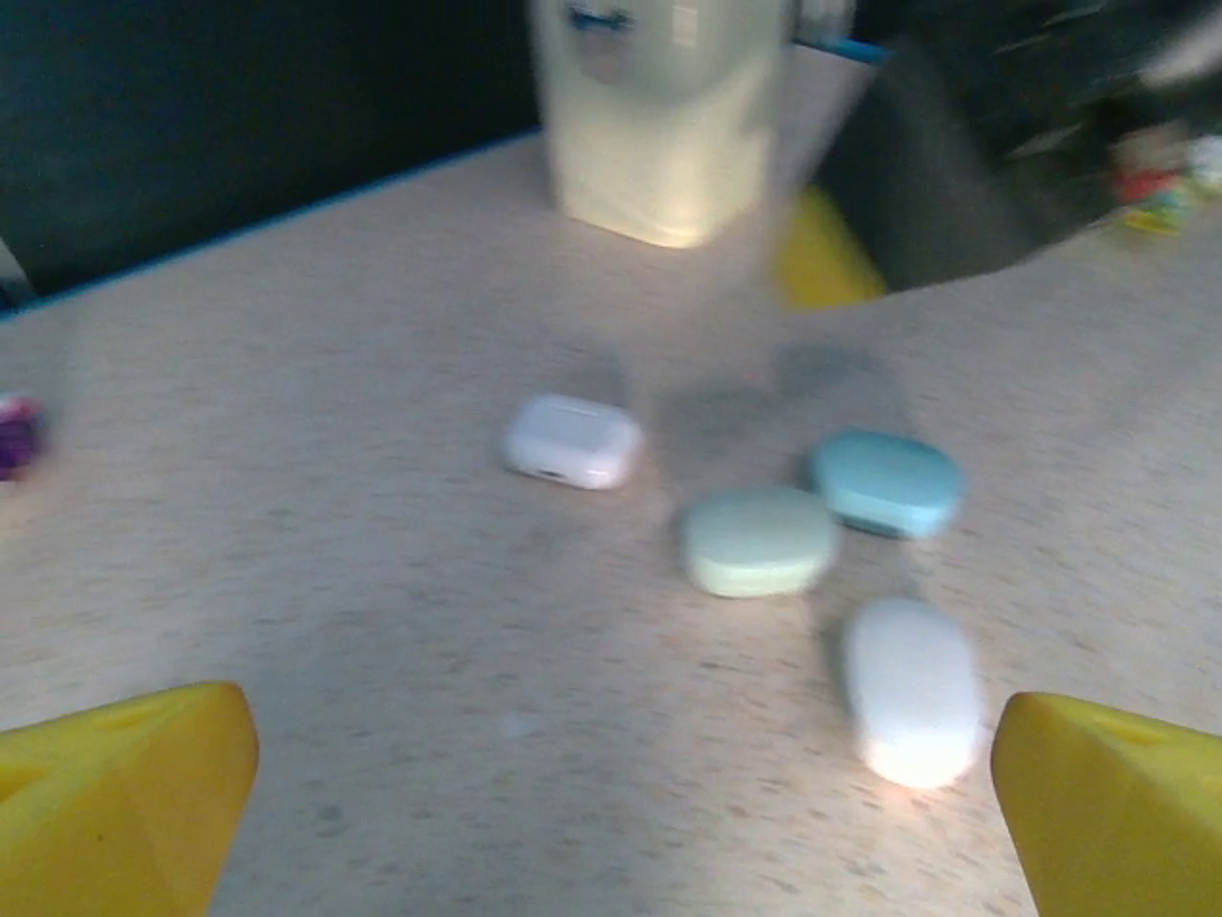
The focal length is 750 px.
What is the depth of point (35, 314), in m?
0.456
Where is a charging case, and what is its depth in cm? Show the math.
Position in the image: (569, 440)
Edge pixels: (512, 426), (636, 457)
Apparent size = √((636 − 512)² + (457 − 426)²) = 128 px
Real size ≈ 5.8 cm
Distance from the camera = focal length × real size ÷ apparent size = 750 × 5.8 ÷ 128 = 34.0 cm
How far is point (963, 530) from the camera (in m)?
0.309
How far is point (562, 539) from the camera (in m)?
0.314
